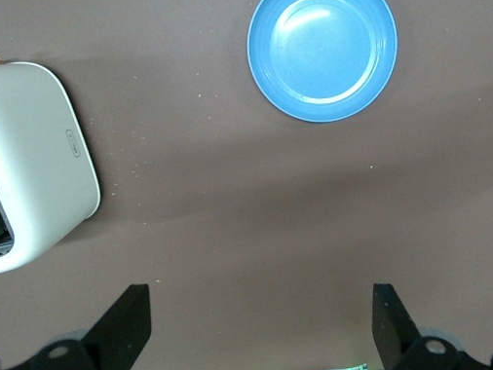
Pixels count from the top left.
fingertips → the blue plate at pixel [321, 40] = 40.5 cm
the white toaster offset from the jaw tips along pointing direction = 24.2 cm
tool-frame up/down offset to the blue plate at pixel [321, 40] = 17.8 cm up
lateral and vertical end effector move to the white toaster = 26.2 cm left, then 0.1 cm up
